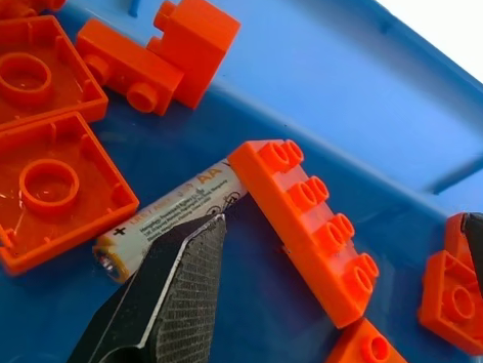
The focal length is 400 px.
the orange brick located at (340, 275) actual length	63 mm
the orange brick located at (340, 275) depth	127 mm
